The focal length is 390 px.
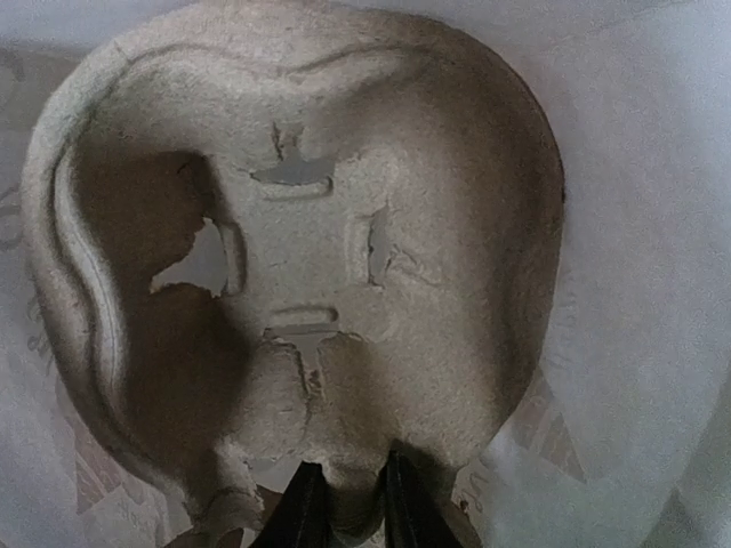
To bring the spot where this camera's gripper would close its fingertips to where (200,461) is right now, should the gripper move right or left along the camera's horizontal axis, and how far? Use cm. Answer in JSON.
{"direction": "left", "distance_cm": 5.4}

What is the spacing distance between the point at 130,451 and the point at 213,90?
0.388 feet

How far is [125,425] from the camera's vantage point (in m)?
0.110

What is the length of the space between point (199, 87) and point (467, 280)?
0.099 meters

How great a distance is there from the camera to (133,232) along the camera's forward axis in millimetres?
119

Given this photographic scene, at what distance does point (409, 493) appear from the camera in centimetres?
7.3

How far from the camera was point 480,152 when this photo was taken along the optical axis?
114mm

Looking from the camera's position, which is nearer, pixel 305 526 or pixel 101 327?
pixel 305 526

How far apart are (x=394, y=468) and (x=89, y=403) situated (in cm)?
10.1

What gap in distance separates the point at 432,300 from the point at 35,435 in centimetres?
28.0

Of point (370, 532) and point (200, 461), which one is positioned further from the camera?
point (200, 461)

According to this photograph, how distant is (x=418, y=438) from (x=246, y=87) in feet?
0.368

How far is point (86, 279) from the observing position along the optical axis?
0.105 meters

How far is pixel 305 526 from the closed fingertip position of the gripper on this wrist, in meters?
0.030

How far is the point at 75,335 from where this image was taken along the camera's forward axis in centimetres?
10.4

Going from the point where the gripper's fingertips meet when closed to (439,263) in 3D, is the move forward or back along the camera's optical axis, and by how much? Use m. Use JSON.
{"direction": "forward", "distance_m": 0.027}

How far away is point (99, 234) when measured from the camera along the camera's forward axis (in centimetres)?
10.8

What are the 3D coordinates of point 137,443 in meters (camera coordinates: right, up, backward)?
(-0.074, -0.057, -0.111)

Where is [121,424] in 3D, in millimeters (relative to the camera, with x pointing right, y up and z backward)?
(-79, -51, -110)

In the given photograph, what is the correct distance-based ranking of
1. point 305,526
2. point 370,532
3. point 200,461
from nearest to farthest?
point 305,526 → point 370,532 → point 200,461

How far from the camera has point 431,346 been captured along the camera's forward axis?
119 mm

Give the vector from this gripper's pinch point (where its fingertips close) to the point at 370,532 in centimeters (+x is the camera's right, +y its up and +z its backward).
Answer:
(0.4, -1.7, 0.4)

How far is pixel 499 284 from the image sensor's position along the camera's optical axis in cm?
12.0

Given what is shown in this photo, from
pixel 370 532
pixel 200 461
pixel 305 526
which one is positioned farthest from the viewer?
pixel 200 461

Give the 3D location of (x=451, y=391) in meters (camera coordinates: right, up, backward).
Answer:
(0.030, -0.036, -0.114)

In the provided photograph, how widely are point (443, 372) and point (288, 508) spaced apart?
6.5cm

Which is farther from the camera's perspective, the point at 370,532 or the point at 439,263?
the point at 439,263
